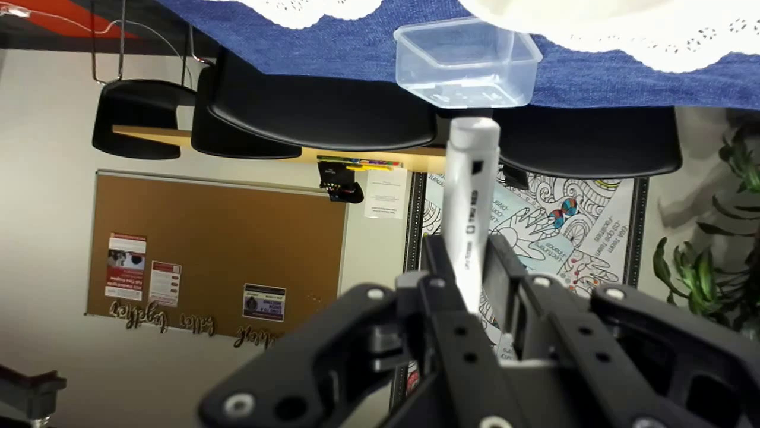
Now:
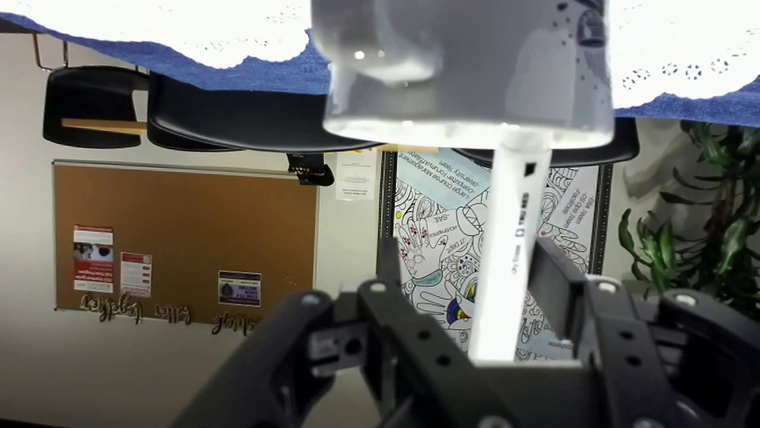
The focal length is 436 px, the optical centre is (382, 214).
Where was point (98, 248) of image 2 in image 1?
[131, 256]
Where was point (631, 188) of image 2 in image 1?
[666, 218]
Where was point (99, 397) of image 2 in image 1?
[119, 405]
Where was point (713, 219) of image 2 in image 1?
[755, 251]
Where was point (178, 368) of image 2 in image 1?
[198, 380]
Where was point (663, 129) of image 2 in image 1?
[701, 159]
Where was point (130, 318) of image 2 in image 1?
[156, 326]
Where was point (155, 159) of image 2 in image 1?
[192, 172]
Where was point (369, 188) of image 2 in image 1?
[398, 207]
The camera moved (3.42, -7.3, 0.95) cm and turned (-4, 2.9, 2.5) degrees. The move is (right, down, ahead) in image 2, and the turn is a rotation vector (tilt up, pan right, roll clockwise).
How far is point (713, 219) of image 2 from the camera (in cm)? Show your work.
In image 1: (755, 251)
Lens distortion: small
Corrected for the turn = (755, 251) rotated by (4, -2.9, -2.5) degrees = (718, 204)
Parallax in y = 204 - 219 = -15 px
Pixels from centre = 204 - 214 = -10 px
Depth = (focal length · move down - pixels from centre · move ahead) / parallax = (436 · (-7.3) - (-10) · 0.95) / (-15) = (-3182.8 - (-9.5)) / (-15) = -3173.3 / (-15) = 211.6 cm
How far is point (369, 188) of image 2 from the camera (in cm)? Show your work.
In image 1: (398, 207)
Lens distortion: small
Corrected for the turn = (398, 207) rotated by (4, -2.9, -2.5) degrees = (375, 176)
Parallax in y = 176 - 188 = -12 px
Pixels from centre = 176 - 214 = -38 px
Depth = (focal length · move down - pixels from centre · move ahead) / parallax = (436 · (-7.3) - (-38) · 0.95) / (-12) = (-3182.8 - (-36.1)) / (-12) = -3146.7 / (-12) = 262.2 cm
